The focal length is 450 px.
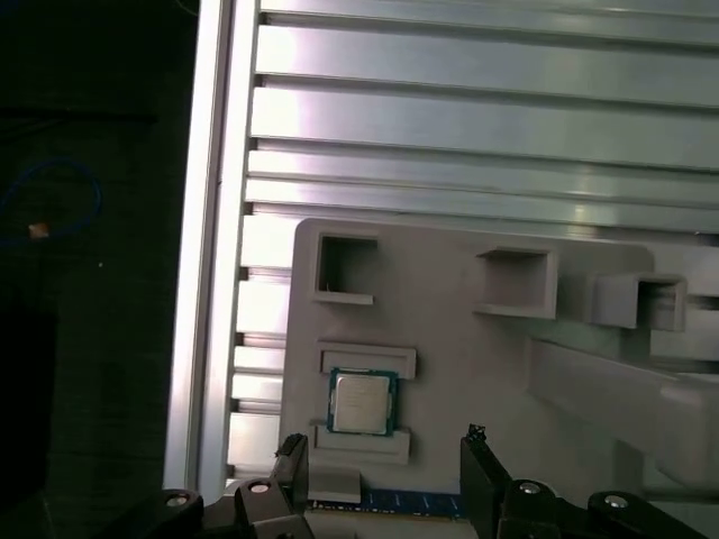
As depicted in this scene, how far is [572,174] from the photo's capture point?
0.907ft

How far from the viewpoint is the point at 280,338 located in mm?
272

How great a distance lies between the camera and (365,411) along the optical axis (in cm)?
24.9

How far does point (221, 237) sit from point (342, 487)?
0.161 metres

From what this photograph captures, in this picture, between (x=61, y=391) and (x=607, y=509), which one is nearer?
(x=607, y=509)

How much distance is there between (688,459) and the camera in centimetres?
12.7

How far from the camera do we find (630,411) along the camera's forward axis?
16.2cm

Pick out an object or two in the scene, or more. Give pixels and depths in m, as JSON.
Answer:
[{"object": "grey fixture", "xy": [482, 372], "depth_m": 0.264}]

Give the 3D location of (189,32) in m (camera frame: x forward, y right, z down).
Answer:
(1.146, -0.439, -0.634)

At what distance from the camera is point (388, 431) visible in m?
0.252

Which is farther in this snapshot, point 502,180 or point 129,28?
point 129,28

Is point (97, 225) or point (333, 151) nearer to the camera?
point (333, 151)

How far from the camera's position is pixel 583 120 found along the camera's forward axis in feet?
0.906

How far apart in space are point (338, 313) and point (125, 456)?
111.6 centimetres

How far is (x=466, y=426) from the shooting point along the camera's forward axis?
0.865ft

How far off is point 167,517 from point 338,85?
0.254m

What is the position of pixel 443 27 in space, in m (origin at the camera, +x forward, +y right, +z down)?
(0.279, 0.054, -0.157)

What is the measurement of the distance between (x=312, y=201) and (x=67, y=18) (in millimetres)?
1306
